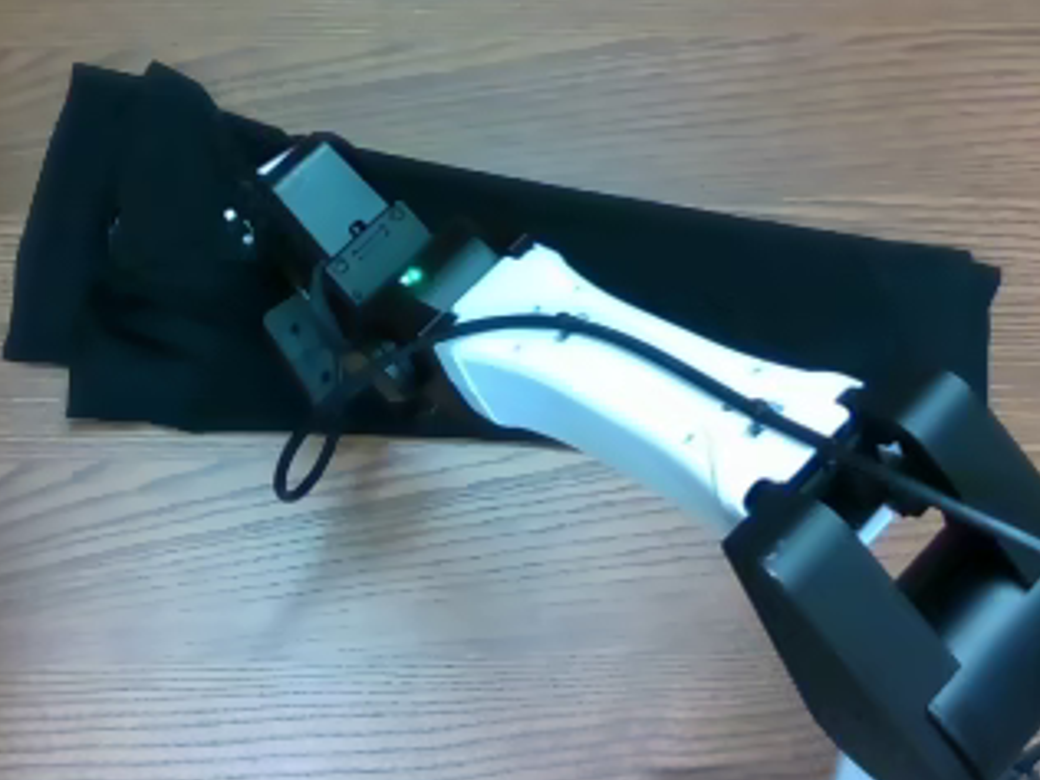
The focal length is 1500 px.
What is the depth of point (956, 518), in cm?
51.6
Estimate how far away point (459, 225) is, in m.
0.66
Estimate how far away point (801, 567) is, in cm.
45.1
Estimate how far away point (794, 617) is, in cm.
45.8
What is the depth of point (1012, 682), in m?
0.47
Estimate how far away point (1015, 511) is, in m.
0.47
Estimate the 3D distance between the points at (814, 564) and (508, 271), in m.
0.20
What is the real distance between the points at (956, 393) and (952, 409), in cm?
0.5
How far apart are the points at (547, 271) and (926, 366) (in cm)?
16.7
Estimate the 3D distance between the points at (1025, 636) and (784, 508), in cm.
8.8
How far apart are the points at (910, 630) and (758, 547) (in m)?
0.05
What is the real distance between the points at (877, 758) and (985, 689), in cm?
4.7
